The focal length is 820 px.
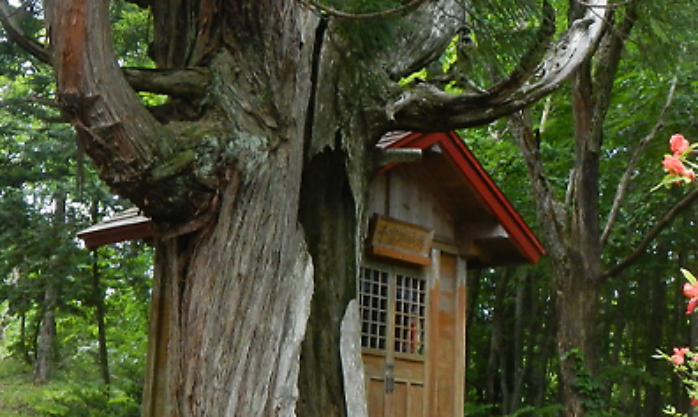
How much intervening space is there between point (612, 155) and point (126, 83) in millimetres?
12675

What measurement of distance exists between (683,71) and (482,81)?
5.17 meters

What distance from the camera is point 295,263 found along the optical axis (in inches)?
185

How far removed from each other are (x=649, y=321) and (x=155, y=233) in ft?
42.8

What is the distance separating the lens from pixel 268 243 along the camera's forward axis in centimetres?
459

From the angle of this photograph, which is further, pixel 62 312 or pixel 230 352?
pixel 62 312

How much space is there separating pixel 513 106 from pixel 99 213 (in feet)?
33.5

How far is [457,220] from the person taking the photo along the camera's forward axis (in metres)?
8.86

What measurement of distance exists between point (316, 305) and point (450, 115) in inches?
58.4

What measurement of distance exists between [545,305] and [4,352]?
16.2 metres

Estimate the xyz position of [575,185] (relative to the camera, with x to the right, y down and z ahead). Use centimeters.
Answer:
(314, -31, 1148)

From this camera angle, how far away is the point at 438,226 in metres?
8.61

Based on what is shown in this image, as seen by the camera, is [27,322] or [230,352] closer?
[230,352]

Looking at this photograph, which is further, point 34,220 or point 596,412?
point 34,220

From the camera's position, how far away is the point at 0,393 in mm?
13759

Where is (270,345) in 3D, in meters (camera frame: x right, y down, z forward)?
(-0.43, 0.75, 4.44)

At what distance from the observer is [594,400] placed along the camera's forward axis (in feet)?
34.4

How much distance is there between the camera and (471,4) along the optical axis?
514 cm

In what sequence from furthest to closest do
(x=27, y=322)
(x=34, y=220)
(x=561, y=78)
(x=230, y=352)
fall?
(x=27, y=322) > (x=34, y=220) > (x=561, y=78) > (x=230, y=352)

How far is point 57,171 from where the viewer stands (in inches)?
510

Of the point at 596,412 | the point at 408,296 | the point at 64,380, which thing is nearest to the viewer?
the point at 408,296

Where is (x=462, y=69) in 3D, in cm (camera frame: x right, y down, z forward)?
(80, -98, 581)

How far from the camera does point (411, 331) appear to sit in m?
8.18
